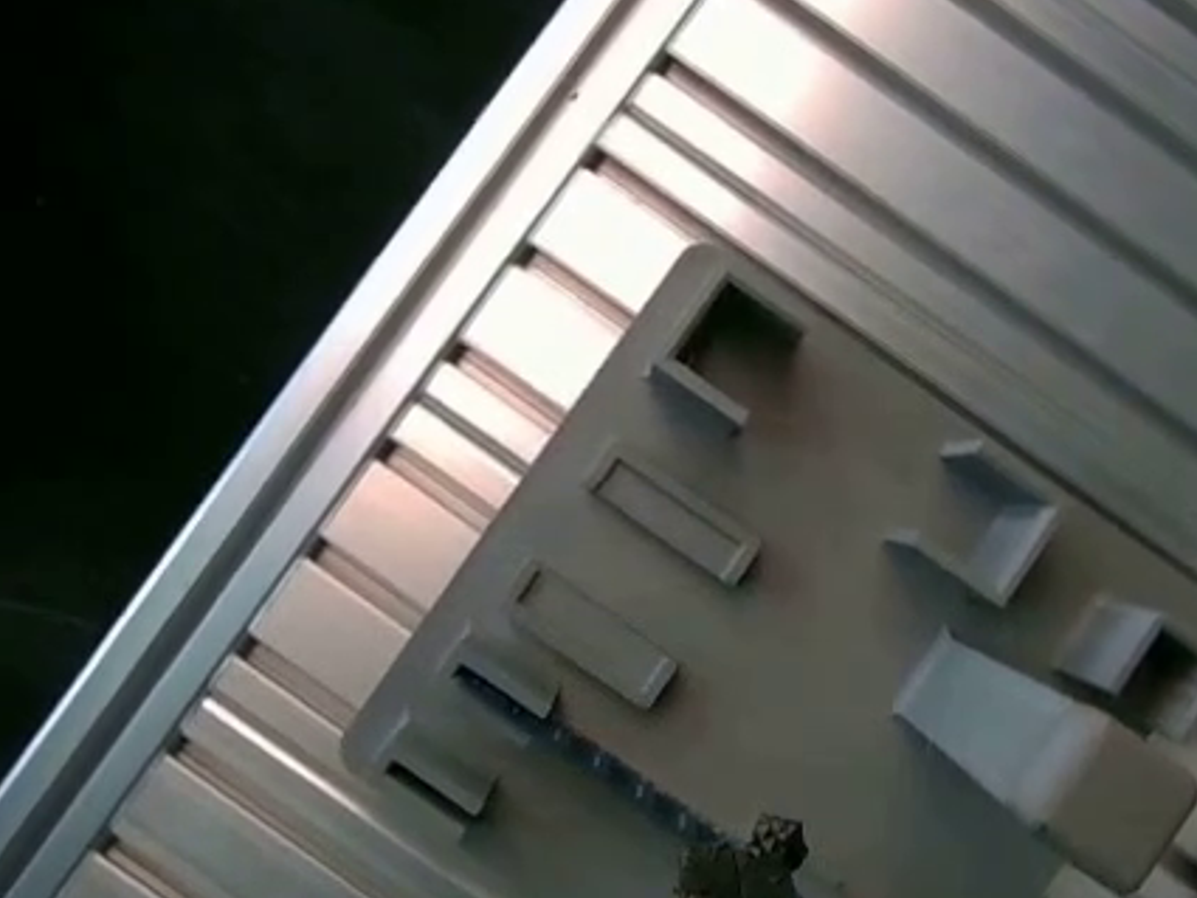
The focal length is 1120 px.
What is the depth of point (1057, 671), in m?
0.364
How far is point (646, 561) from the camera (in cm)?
36.1
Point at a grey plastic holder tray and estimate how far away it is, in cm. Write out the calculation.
Position in the image: (682, 631)
Endpoints: (514, 496), (1043, 884)
Apparent size = sqrt((1043 - 514)**2 + (884 - 496)**2) = 656 px
Physical size ~ 21.5 cm
Depth = focal length * physical size / apparent size = 1120 * 21.5 / 656 = 36.7 cm
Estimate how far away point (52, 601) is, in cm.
114.5
